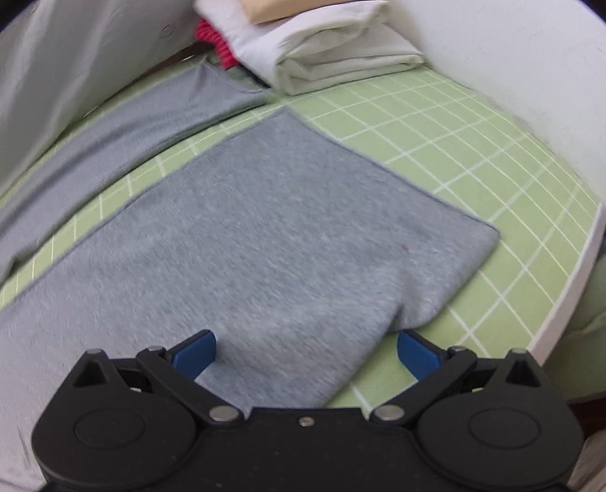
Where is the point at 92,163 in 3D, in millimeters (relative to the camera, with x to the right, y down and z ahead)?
(-271, -124, 264)

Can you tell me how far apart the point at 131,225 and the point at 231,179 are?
9.4cm

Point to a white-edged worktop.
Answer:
(576, 279)

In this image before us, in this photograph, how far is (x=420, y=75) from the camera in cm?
31.1

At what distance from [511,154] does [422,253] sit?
0.593 ft

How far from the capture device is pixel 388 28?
0.300 m

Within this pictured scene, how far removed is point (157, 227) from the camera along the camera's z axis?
0.199 metres

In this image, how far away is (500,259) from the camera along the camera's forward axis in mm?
166

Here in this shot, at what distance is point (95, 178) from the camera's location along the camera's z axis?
245mm

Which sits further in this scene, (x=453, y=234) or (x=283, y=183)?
(x=283, y=183)

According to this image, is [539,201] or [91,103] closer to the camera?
[539,201]

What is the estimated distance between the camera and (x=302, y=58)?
0.840 ft

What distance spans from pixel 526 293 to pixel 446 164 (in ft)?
0.416

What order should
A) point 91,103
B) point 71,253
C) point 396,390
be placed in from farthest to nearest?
point 91,103, point 71,253, point 396,390

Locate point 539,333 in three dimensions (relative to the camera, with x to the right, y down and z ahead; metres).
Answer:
(0.154, 0.048, 0.136)

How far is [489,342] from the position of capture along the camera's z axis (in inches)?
5.50

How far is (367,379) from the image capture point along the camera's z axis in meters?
0.139

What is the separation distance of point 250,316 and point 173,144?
0.216m
